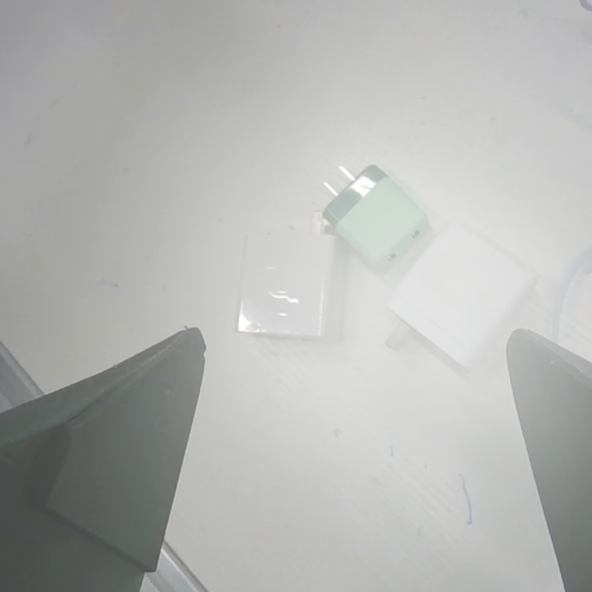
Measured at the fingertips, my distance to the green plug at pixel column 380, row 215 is 141 millimetres.
